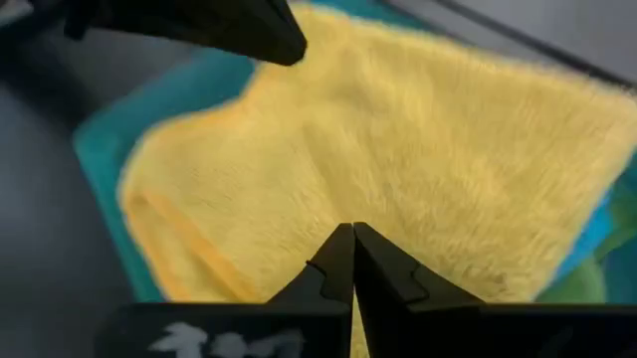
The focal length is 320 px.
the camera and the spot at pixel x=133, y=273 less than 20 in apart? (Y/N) Y
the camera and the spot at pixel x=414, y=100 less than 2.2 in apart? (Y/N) N
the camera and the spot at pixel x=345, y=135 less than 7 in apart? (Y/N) Y
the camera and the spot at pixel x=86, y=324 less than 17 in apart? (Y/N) Y
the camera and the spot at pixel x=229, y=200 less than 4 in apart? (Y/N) N
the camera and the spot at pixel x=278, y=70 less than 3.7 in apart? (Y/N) N
